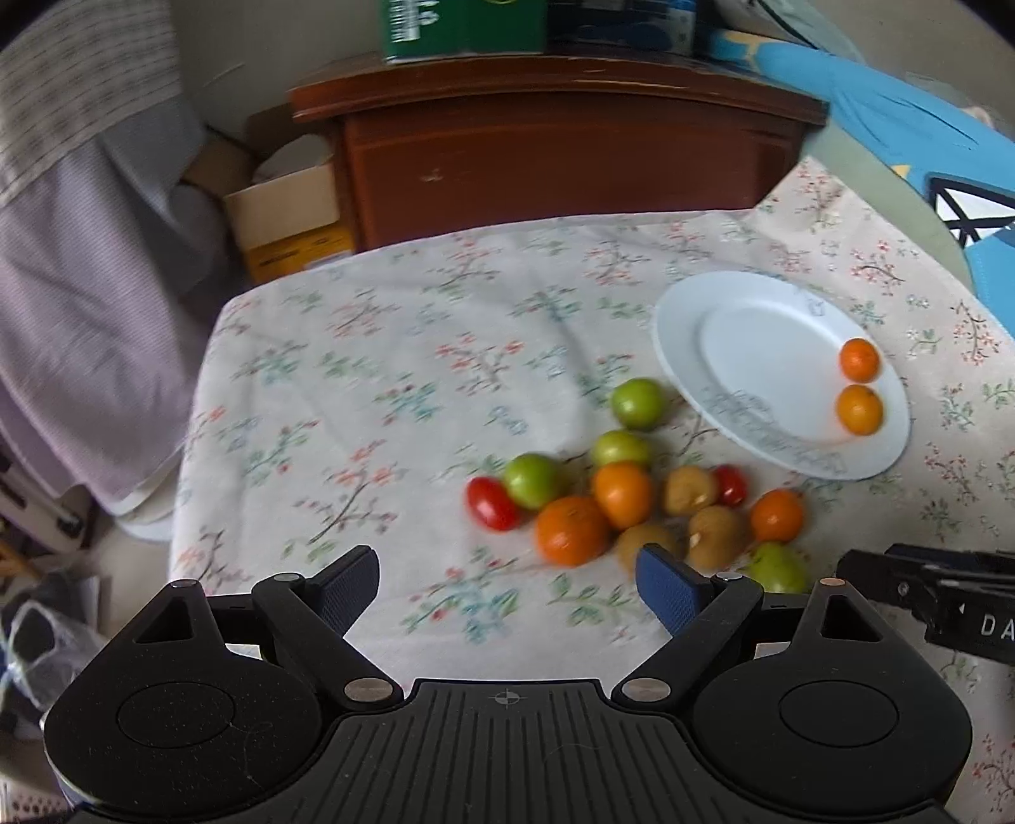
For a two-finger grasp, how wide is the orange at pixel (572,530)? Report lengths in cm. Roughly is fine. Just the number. 3
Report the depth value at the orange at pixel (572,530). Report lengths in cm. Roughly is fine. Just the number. 20
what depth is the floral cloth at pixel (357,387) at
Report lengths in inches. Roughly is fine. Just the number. 11
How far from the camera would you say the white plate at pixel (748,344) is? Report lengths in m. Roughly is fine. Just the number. 0.31
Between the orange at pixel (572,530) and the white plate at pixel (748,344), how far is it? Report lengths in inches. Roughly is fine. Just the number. 8
